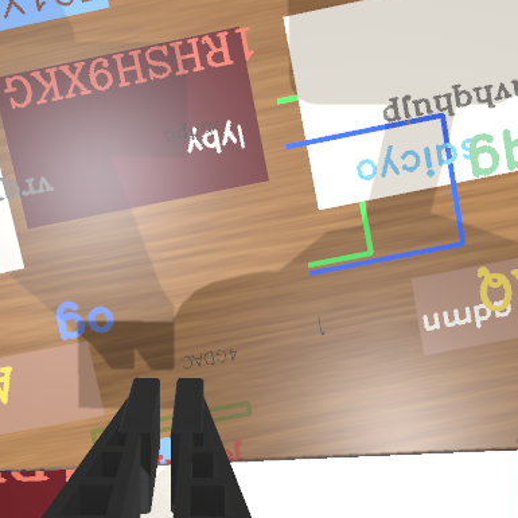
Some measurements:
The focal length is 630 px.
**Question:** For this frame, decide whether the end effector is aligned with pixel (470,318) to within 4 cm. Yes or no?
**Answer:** No

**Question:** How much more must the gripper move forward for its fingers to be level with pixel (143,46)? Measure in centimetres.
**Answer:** About 2.3 cm

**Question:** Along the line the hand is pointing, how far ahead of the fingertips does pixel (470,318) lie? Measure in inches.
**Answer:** About 0.8 in

